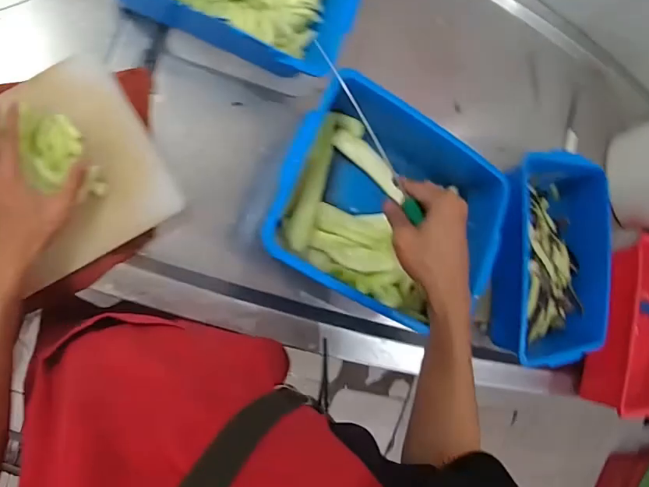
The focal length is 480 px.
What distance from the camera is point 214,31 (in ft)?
1.686

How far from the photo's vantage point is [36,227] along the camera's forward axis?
414 mm

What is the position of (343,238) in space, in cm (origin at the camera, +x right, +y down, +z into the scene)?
(2.4, -0.6, 60.2)

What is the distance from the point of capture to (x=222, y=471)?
0.269 m

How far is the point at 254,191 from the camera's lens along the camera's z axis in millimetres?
603

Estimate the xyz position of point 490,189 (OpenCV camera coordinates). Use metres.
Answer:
(0.238, -0.065, 0.646)

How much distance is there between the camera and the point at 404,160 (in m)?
0.668

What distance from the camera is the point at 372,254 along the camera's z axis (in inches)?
24.15

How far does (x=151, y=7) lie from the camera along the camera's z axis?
499mm

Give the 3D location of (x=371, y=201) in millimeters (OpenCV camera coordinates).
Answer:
(65, -55, 653)

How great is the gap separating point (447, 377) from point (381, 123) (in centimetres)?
33.2

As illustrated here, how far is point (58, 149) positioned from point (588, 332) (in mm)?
845

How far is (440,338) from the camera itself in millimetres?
459

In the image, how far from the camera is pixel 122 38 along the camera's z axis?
1.708 ft
